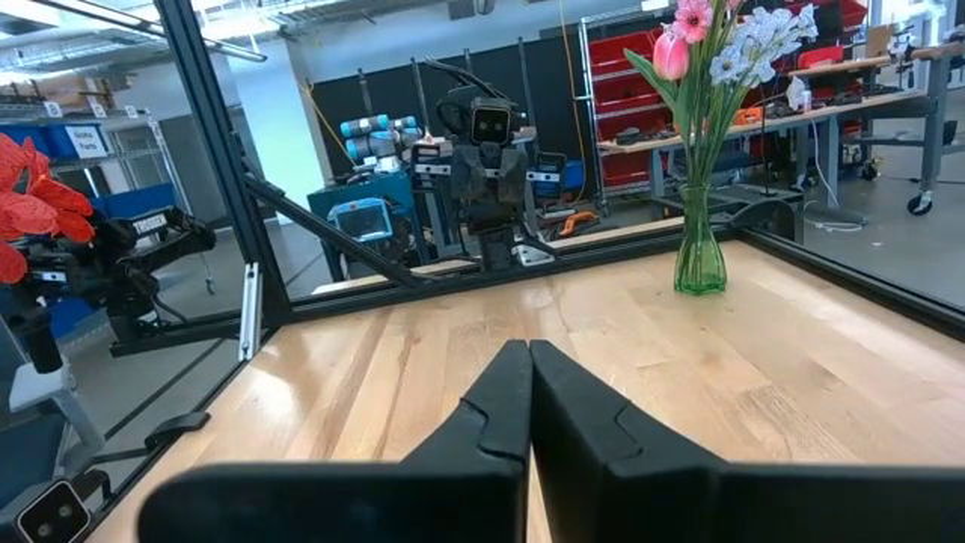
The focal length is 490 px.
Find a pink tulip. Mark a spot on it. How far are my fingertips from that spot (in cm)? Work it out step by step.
Where the fingertips would meet: pixel (531, 357), depth ≈ 10.9 cm
Pink tulip: pixel (671, 55), depth ≈ 46.6 cm
Forward = object depth - fingertip depth = 46.6 - 10.9 = 35.7 cm
Right of the fingertips ≈ 17.0 cm
Down from the fingertips ≈ -23.0 cm
Distance = √(forward² + right² + down²) = √(35.7² + 17.0² + (-23.0)²) = 45.7 cm
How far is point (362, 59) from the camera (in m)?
4.795
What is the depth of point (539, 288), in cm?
70.7
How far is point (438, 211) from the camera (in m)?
2.872
